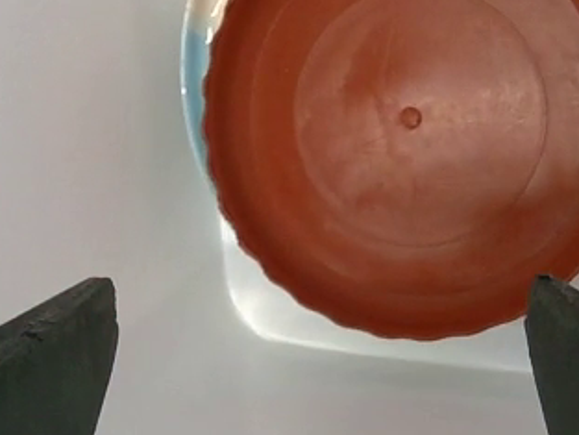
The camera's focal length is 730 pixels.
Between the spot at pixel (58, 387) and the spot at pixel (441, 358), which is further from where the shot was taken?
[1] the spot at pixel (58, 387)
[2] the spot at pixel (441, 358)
2
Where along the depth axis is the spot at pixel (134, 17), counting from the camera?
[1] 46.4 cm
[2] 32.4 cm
2
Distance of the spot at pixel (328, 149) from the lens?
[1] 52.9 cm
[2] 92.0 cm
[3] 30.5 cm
3
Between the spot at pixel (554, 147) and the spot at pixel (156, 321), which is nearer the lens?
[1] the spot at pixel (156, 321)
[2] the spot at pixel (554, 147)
2
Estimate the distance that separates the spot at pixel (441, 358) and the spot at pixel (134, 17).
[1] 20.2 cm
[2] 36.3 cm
1
